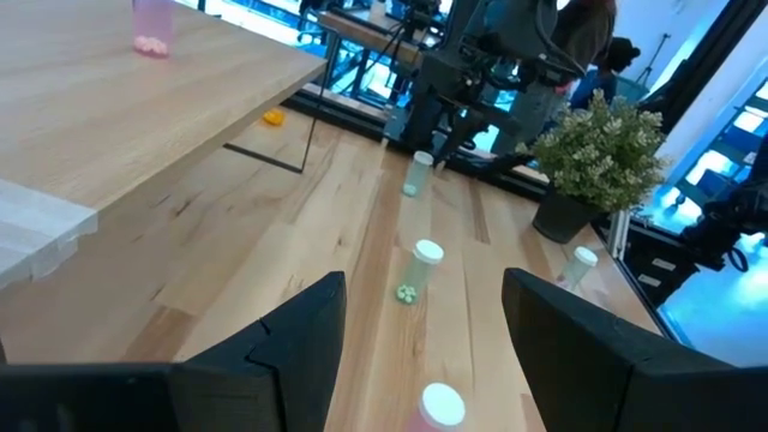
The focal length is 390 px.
The pink white-capped bottle at pixel [156, 49] — how much sideways and how much up or down to line up (inches)? Answer: left 7 in, then up 3 in
Side of the white cap at pixel [427, 251] with respect to the end effector: left or right? Answer: right
how much further does the gripper need to advance to be level with the pink white-capped bottle at pixel [156, 49]
[inches] Answer: 8 in
How far forward, along the gripper's axis, is the white cap at pixel [427, 251] from the tips of the jaws (inches)? Answer: 9 in
